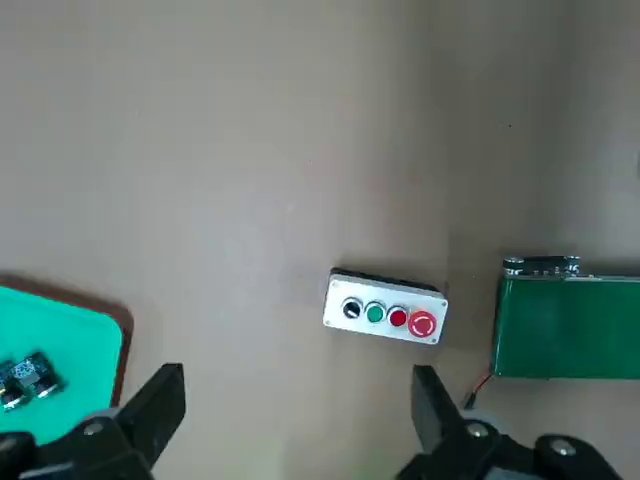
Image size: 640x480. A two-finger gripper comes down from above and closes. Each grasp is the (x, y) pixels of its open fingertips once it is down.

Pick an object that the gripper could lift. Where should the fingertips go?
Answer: [[387, 338], [399, 281]]

